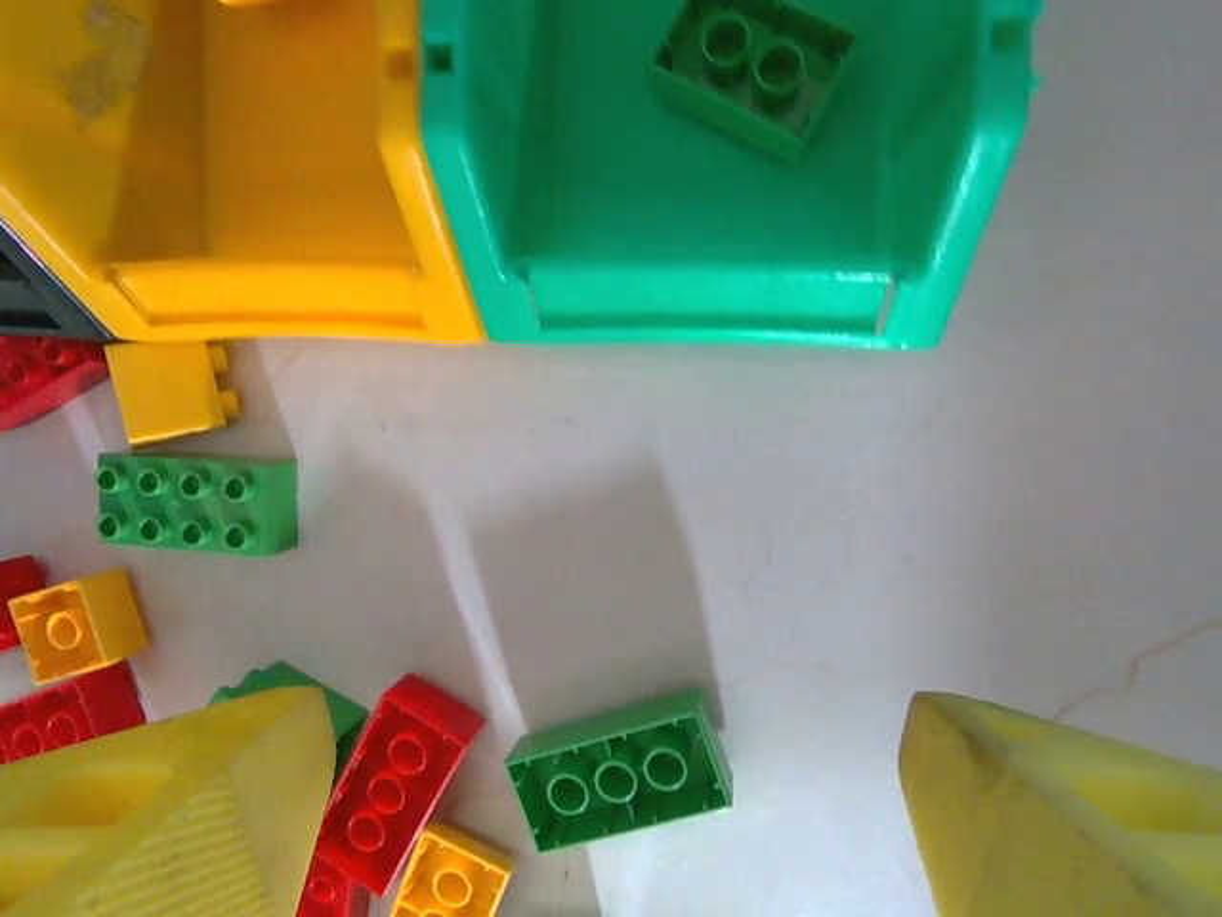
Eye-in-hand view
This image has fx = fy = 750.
Q1. How long would the green brick @ column 642, row 765 be if I held it up to a ruler, in cm? Roughly is fine. Format: JSON
A1. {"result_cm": 7}

Q2. Width of the green brick @ column 642, row 765 please. Give it in cm. Roughly is fine. Format: JSON
A2. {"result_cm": 3}

Q3. Compute the depth of the green container @ column 621, row 214 in camera coordinates. Give it in cm. Roughly is fine. Format: JSON
A3. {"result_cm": 23}

Q4. How far away does the green lego @ column 753, row 67 sit from the point where this was shot, in cm? Roughly is fine. Format: JSON
A4. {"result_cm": 20}

